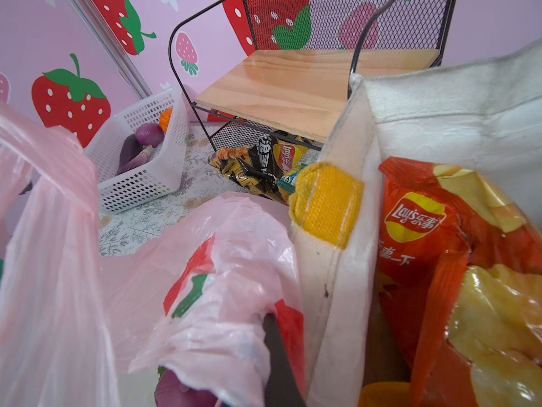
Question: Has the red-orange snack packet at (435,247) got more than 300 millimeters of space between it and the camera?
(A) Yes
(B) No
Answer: B

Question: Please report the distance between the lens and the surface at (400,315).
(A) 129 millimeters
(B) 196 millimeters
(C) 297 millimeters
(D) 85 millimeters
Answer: B

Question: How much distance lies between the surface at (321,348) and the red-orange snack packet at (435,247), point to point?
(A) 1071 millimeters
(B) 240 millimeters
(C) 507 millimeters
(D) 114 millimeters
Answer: D

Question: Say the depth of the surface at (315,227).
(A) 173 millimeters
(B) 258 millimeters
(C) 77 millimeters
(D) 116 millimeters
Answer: D

